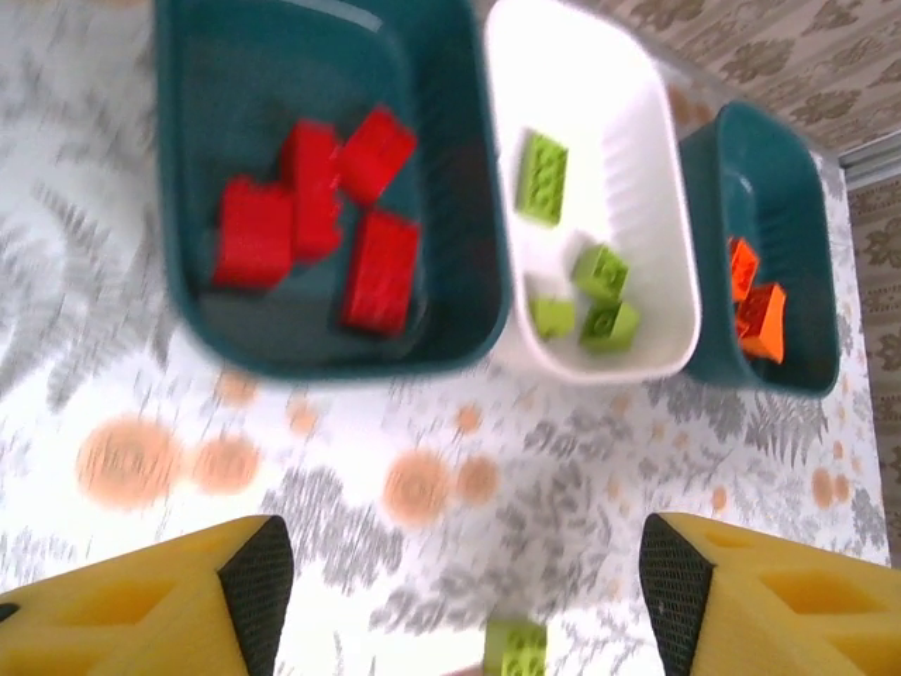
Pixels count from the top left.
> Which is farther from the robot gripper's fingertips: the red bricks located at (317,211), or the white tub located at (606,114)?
white tub
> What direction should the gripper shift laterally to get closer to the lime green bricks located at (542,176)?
right
